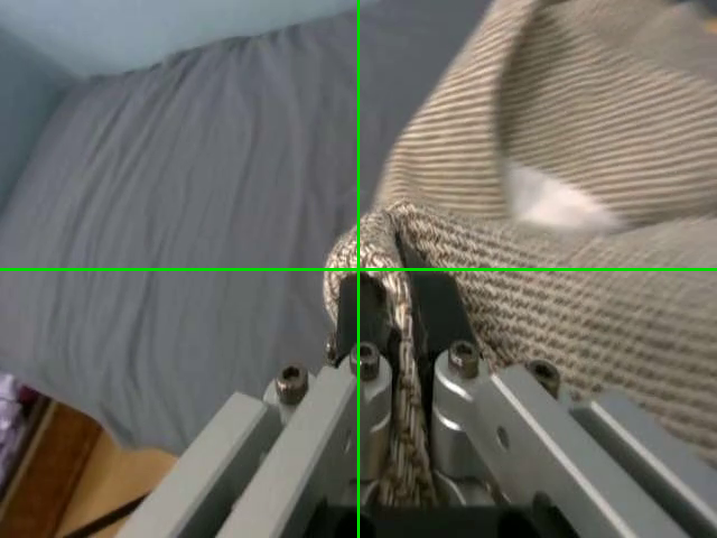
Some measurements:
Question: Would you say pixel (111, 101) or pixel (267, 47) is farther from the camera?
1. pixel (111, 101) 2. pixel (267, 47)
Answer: 1

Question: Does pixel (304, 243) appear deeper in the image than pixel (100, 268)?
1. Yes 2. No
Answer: 2

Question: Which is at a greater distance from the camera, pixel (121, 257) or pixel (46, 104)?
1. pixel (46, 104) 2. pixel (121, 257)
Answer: 1

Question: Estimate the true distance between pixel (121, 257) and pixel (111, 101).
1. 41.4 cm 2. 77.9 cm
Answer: 1

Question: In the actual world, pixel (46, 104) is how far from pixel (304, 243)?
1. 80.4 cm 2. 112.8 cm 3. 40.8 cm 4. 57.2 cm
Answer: 2

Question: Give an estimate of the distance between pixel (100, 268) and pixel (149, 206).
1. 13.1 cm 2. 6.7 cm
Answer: 1

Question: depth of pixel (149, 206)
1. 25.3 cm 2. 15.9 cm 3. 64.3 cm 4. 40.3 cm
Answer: 3

